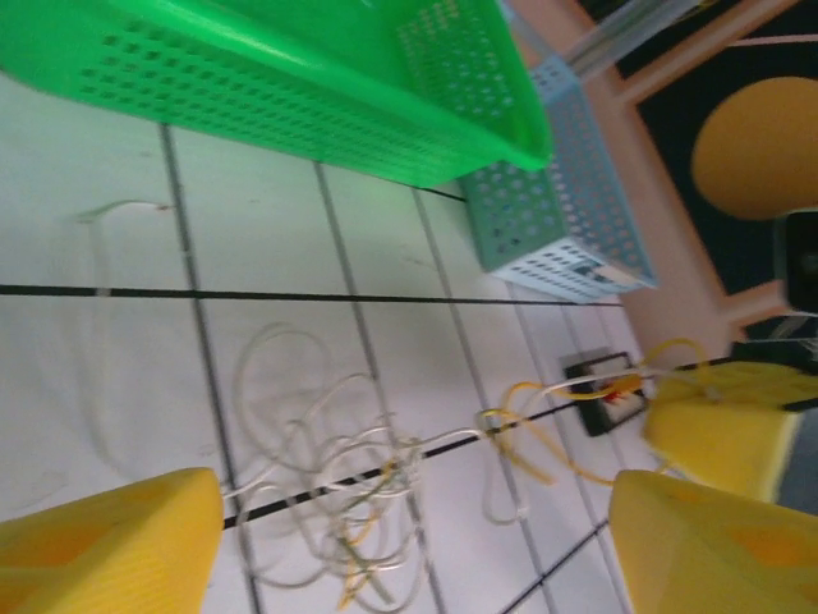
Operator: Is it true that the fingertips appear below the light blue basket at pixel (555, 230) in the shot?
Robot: yes
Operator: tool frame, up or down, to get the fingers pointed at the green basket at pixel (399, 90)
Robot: up
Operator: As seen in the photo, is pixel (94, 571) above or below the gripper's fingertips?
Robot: below
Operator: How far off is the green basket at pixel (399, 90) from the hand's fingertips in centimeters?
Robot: 19.4
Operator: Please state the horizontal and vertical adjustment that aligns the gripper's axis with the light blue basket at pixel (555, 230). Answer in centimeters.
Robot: right 11.1 and down 4.6
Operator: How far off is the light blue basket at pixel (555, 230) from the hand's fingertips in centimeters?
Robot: 32.8
